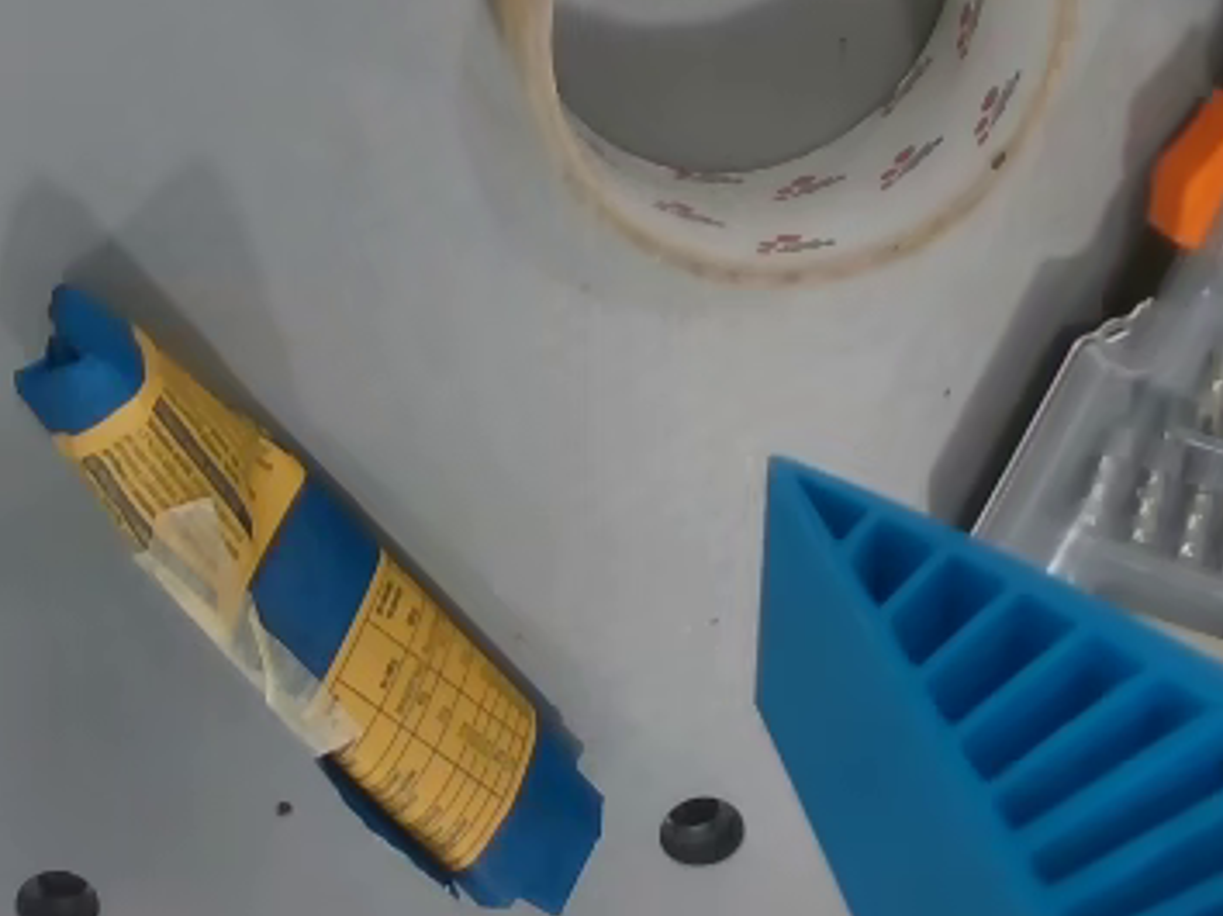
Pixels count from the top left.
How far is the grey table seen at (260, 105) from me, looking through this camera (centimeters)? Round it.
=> 38 centimeters.
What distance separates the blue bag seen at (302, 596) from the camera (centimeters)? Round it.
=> 39 centimeters.
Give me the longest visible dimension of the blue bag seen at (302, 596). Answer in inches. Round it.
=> 6 inches.
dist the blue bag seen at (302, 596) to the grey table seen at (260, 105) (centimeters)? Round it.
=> 9 centimeters.
